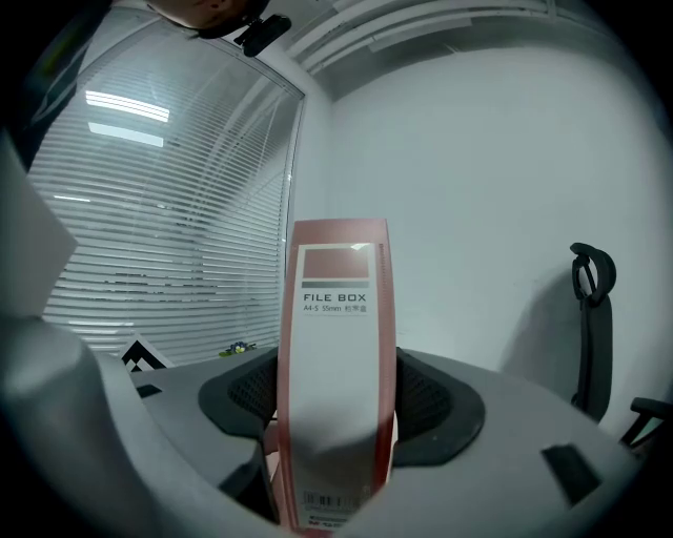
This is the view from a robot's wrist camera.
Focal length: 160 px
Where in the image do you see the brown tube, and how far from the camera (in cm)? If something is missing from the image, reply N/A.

N/A

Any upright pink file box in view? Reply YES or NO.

YES.

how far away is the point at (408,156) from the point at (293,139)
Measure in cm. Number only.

62.2

